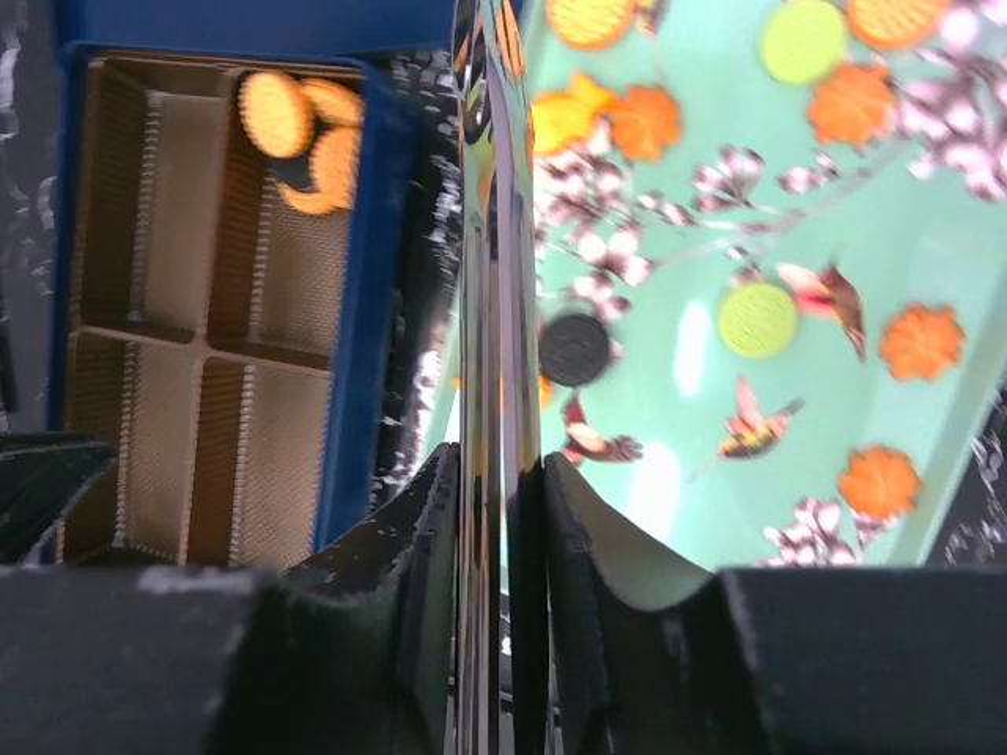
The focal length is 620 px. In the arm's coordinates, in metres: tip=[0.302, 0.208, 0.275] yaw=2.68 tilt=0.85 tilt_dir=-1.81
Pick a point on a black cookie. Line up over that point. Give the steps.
Black cookie: pixel (575, 349)
Spot straight below the gripper: (600, 395)
Error right in the picture ≈ -0.014 m
Error up in the picture ≈ 0.029 m
Picture right, in the arm's axes = (cos(yaw), sin(yaw)) = (cos(2.68), sin(2.68)) = (-0.895, 0.445)
Picture up, in the arm's axes = (-sin(yaw), cos(yaw)) = (-0.445, -0.895)
Move = error right × picture right + error up × picture up = -0.014 × (-0.895, 0.445) + 0.029 × (-0.445, -0.895) = (0.000, -0.032) m
Target = tip + move = (0.302, 0.208) + (0.000, -0.032) = (0.302, 0.176) m
Length of the move = √(0.000² + (-0.032)²) = 0.032 m
Lined up before the move (within 0.02 m)? 0.032 ≥ 0.02, so no
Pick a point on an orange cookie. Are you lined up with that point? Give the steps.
Orange cookie: pixel (886, 24)
Spot straight below the gripper: (600, 395)
Error right in the picture ≈ 0.154 m
Error up in the picture ≈ 0.202 m
Picture right, in the arm's axes = (cos(yaw), sin(yaw)) = (cos(2.68), sin(2.68)) = (-0.895, 0.445)
Picture up, in the arm's axes = (-sin(yaw), cos(yaw)) = (-0.445, -0.895)
Move = error right × picture right + error up × picture up = 0.154 × (-0.895, 0.445) + 0.202 × (-0.445, -0.895) = (-0.228, -0.112) m
Target = tip + move = (0.302, 0.208) + (-0.228, -0.112) = (0.074, 0.096) m
Length of the move = √((-0.228)² + (-0.112)²) = 0.254 m
Lined up (within 0.02 m)? 0.254 ≥ 0.02, so no
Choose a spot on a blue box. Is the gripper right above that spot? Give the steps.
Blue box: pixel (159, 63)
Spot straight below the gripper: (600, 395)
Error right in the picture ≈ -0.267 m
Error up in the picture ≈ 0.210 m
Picture right, in the arm's axes = (cos(yaw), sin(yaw)) = (cos(2.68), sin(2.68)) = (-0.895, 0.445)
Picture up, in the arm's axes = (-sin(yaw), cos(yaw)) = (-0.445, -0.895)
Move = error right × picture right + error up × picture up = -0.267 × (-0.895, 0.445) + 0.210 × (-0.445, -0.895) = (0.146, -0.307) m
Target = tip + move = (0.302, 0.208) + (0.146, -0.307) = (0.448, -0.099) m
Length of the move = √(0.146² + (-0.307)²) = 0.340 m
Lined up (within 0.02 m)? 0.340 ≥ 0.02, so no
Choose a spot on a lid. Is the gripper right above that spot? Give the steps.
Lid: pixel (263, 27)
Spot straight below the gripper: (600, 395)
Error right in the picture ≈ -0.235 m
Error up in the picture ≈ 0.259 m
Picture right, in the arm's axes = (cos(yaw), sin(yaw)) = (cos(2.68), sin(2.68)) = (-0.895, 0.445)
Picture up, in the arm's axes = (-sin(yaw), cos(yaw)) = (-0.445, -0.895)
Move = error right × picture right + error up × picture up = -0.235 × (-0.895, 0.445) + 0.259 × (-0.445, -0.895) = (0.095, -0.336) m
Target = tip + move = (0.302, 0.208) + (0.095, -0.336) = (0.397, -0.128) m
Length of the move = √(0.095² + (-0.336)²) = 0.349 m
Lined up (within 0.02 m)? 0.349 ≥ 0.02, so no
